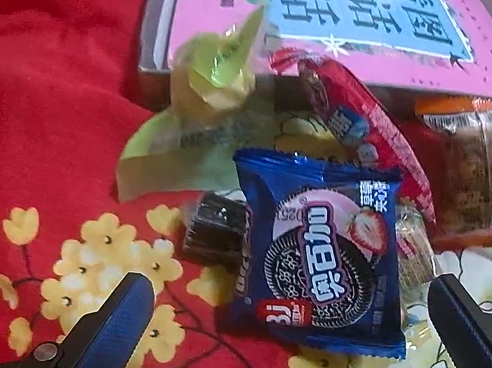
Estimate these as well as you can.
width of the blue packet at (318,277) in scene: 5.4 cm
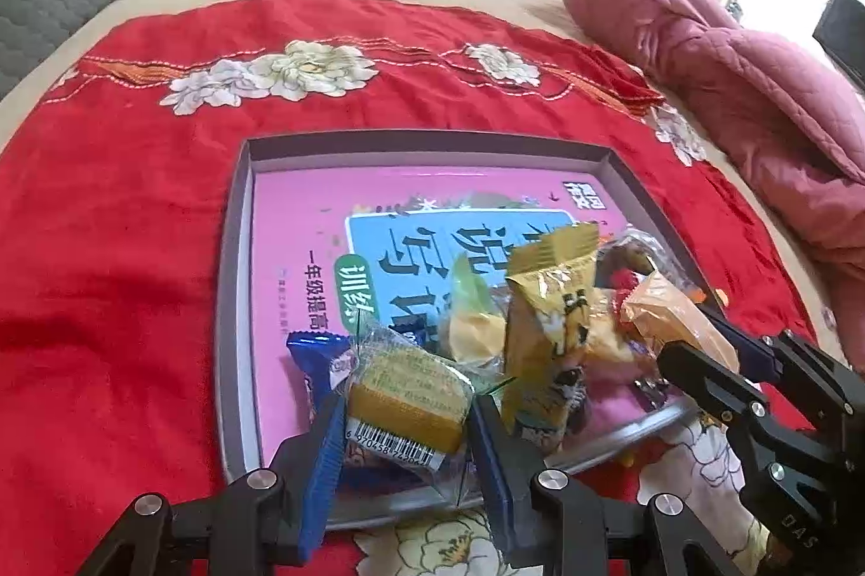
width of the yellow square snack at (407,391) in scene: 3.5 cm
